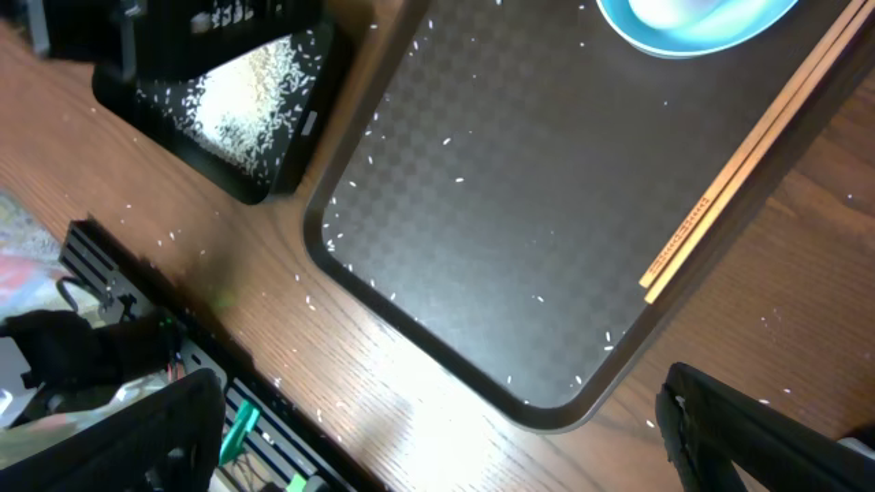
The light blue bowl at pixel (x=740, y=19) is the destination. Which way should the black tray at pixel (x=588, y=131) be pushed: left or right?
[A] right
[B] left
[A]
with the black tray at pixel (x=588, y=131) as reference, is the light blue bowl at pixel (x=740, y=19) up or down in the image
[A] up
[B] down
[A]
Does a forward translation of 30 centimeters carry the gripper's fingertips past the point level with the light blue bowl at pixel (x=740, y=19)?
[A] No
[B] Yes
[B]
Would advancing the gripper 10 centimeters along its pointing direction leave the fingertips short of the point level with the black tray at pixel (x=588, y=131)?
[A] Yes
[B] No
[A]
